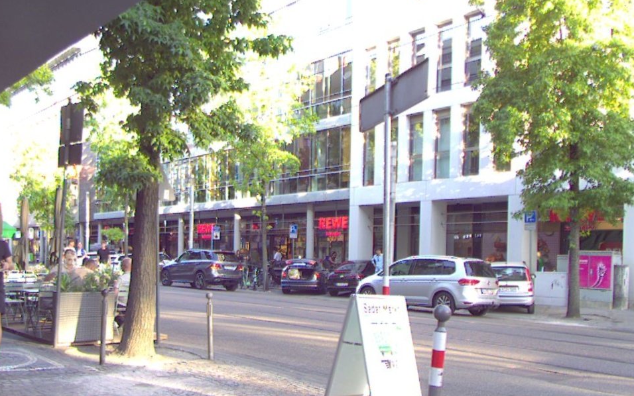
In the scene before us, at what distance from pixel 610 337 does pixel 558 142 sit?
26.0 feet

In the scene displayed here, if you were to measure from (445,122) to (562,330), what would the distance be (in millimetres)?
15490

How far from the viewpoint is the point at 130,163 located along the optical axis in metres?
8.56

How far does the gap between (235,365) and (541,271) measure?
60.0 ft

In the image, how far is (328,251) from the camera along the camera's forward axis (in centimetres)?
3510

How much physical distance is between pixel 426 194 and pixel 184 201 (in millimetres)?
19320

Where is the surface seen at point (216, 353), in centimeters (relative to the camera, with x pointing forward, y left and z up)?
(920, 145, -216)

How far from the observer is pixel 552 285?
2377 cm

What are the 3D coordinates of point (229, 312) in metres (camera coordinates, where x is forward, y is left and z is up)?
(15.57, 2.14, -2.66)

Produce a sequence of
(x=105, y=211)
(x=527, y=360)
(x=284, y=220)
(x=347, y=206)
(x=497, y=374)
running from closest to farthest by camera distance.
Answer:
(x=497, y=374), (x=527, y=360), (x=347, y=206), (x=284, y=220), (x=105, y=211)

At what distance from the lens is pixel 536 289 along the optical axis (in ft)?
79.3

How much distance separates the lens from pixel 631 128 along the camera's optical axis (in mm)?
23220

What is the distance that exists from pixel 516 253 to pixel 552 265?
72.4 inches

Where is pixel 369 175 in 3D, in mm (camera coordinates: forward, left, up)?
(31203, -2282, 970)

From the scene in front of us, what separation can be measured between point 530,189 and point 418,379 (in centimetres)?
1426

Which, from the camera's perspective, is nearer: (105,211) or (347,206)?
(347,206)

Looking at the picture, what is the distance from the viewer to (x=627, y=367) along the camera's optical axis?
974cm

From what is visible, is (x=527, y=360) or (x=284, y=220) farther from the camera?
(x=284, y=220)

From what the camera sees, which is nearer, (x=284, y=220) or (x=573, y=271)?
(x=573, y=271)

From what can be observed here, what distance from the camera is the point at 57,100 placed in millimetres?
9669

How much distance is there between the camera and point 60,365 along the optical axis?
7292mm

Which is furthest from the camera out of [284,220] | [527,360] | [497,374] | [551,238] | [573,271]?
[284,220]

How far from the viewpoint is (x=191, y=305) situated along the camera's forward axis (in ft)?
55.1
